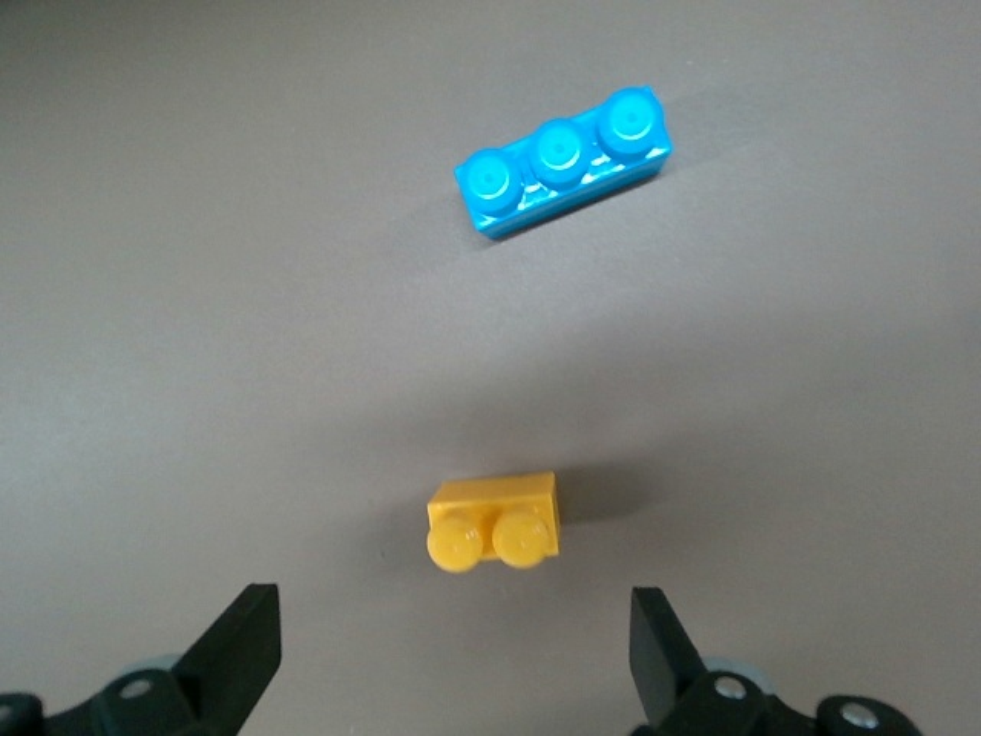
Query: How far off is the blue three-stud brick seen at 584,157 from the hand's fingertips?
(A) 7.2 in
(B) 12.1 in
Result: (A)
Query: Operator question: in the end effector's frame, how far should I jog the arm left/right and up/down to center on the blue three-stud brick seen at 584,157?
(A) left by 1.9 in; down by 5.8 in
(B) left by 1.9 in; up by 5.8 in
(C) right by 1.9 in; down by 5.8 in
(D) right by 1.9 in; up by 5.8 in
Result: (D)
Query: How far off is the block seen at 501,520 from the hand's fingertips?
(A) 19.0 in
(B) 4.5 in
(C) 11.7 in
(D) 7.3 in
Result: (B)
